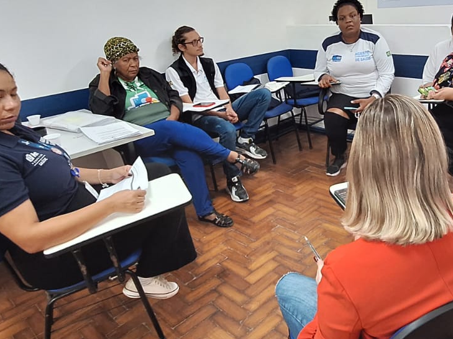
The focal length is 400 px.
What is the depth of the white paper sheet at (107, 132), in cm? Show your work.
Opposite edges: (79, 129), (142, 133)
Actual span ≈ 35.9 cm
Span in pixels = √((142 − 79)² + (133 − 129)²) = 63 px
Distance = focal length × actual span ÷ span in pixels = 400 × 35.9 ÷ 63 = 227.9 cm
